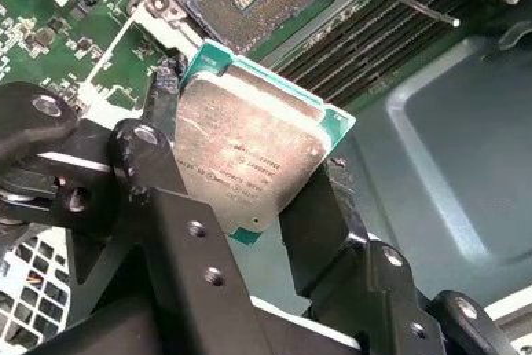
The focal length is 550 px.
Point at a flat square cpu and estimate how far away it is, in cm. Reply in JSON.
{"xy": [252, 157], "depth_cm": 14.4}
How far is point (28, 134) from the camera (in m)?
0.097
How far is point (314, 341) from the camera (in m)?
0.087
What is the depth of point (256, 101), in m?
0.138
